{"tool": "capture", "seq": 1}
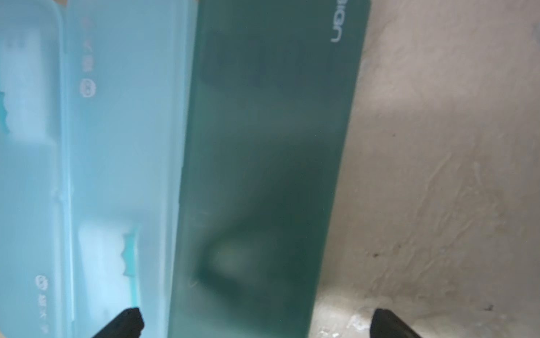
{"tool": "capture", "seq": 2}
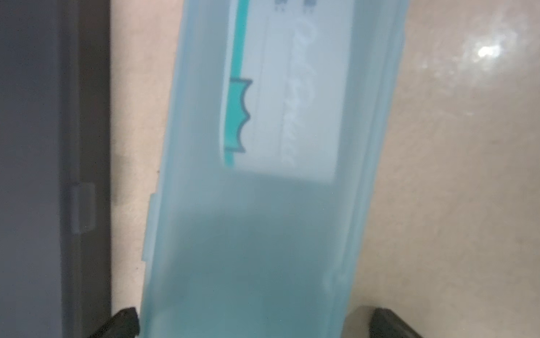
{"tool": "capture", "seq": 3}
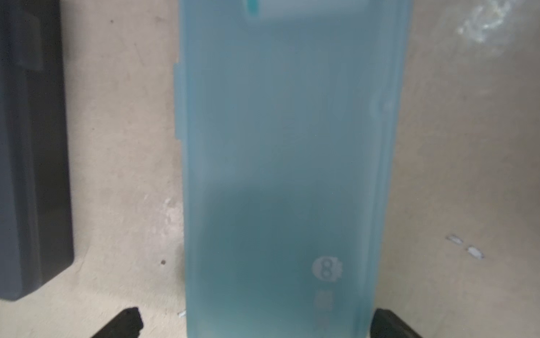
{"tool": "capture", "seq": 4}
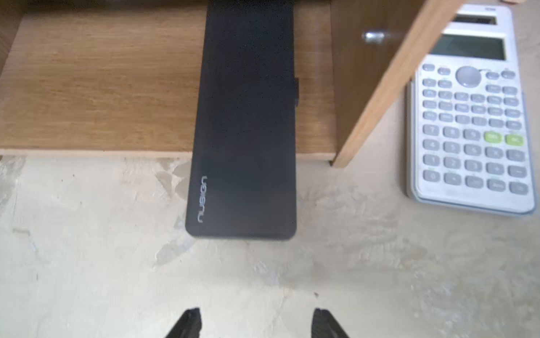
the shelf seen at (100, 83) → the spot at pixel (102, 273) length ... 15.2 cm
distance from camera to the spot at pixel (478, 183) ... 18.4 cm
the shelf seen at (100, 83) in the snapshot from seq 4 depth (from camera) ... 21.5 cm
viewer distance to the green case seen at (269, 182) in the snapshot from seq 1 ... 11.1 cm
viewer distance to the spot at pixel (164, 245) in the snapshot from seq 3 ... 11.4 cm
